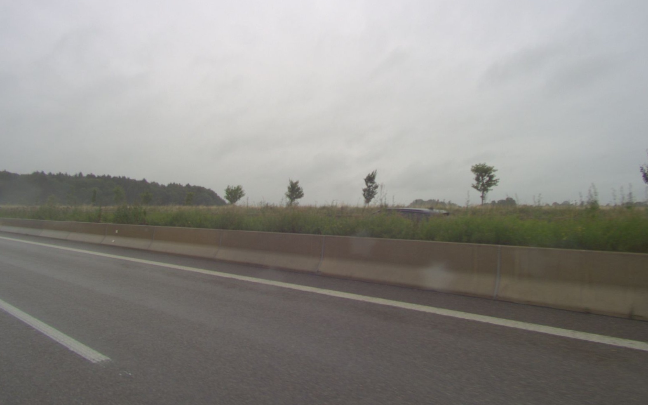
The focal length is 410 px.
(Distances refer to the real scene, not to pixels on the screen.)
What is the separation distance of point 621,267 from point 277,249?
6.27 m

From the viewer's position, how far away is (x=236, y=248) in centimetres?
1030

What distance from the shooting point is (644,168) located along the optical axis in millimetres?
24994

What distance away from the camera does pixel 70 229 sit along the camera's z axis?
17324mm

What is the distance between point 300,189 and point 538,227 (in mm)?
37599

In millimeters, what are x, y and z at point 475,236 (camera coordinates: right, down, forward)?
(2578, 564, 7149)

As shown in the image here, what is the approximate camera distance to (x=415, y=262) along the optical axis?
7.28 meters

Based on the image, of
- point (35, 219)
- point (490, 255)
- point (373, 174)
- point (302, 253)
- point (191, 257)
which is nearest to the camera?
point (490, 255)

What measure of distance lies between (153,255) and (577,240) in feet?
35.4

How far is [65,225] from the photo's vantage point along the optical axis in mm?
17685

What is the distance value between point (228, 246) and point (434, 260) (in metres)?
5.52

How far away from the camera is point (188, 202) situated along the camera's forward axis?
56.3 meters

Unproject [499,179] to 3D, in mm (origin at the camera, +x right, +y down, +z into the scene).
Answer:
(12909, -1657, 30812)

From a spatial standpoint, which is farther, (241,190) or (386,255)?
(241,190)

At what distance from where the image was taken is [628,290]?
5421 millimetres

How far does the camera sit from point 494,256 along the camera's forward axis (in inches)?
255

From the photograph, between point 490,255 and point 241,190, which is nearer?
point 490,255

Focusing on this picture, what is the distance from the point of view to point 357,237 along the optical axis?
334 inches

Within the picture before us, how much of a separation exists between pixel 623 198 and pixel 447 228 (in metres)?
2.58

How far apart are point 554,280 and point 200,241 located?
8.56m

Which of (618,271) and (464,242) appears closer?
(618,271)

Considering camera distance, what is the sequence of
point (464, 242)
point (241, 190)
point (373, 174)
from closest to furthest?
1. point (464, 242)
2. point (373, 174)
3. point (241, 190)

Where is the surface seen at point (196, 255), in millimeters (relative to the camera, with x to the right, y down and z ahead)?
(-3482, 1411, 11112)
